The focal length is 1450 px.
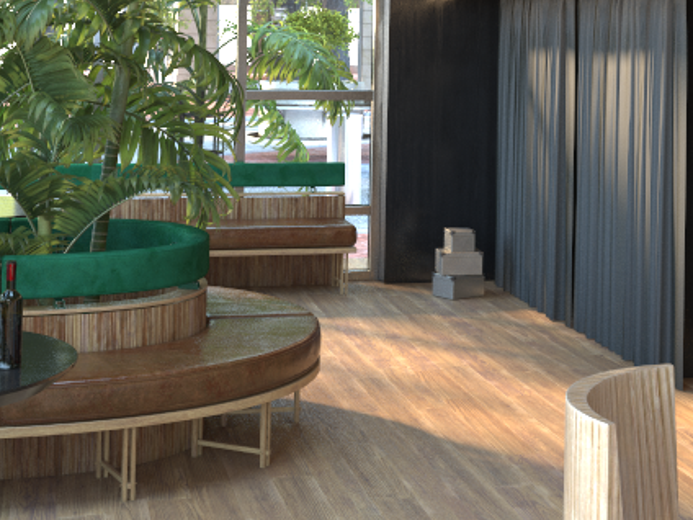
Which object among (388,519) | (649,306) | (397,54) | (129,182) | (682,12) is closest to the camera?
(388,519)

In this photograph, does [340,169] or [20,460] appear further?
[340,169]

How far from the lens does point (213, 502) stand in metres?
5.56

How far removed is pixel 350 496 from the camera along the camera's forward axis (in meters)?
5.62

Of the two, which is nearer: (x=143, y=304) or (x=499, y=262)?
(x=143, y=304)

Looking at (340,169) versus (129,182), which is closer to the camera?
(129,182)

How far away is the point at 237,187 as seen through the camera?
10.1 metres

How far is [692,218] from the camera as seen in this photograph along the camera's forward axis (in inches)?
291

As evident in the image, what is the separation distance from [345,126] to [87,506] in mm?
5214

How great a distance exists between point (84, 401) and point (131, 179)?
3.64 ft

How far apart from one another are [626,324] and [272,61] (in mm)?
3537

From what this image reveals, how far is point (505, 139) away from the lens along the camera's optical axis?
32.6 feet

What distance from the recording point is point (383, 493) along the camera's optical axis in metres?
5.66

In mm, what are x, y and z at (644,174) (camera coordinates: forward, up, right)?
(7531, 438, 1557)

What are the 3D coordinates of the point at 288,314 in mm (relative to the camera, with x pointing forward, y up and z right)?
(6647, -235, -253)

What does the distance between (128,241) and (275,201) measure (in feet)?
10.9

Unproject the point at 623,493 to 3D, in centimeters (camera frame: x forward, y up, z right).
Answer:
(257, -40, 48)

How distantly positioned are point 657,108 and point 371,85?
3339 mm

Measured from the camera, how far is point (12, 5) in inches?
226

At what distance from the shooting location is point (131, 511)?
547cm

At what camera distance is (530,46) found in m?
9.32

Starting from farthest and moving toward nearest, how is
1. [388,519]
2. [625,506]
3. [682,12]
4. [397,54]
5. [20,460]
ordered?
[397,54], [682,12], [20,460], [388,519], [625,506]

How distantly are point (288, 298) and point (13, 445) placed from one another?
402cm
